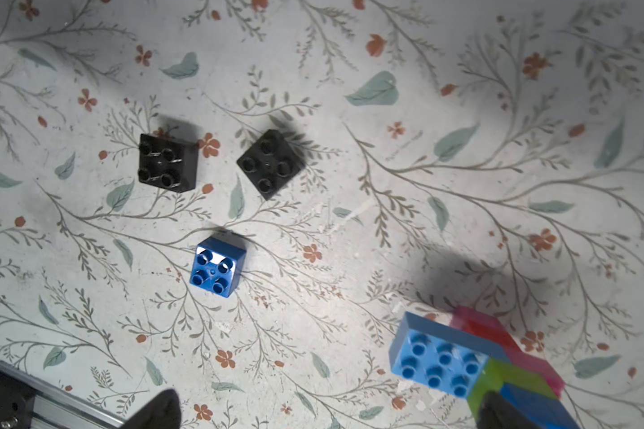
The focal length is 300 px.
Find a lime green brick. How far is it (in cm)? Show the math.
Position in the image: (501, 372)
Edge pixels: (471, 391), (541, 375)
Size in the image = √((541 - 471)² + (391 - 375)²) = 72 px
True size ≈ 3.9 cm
Depth = focal length × true size / size in the image = 300 × 3.9 / 72 = 16.2 cm
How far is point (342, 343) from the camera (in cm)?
24.8
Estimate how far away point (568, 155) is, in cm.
19.5
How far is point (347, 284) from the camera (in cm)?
23.4
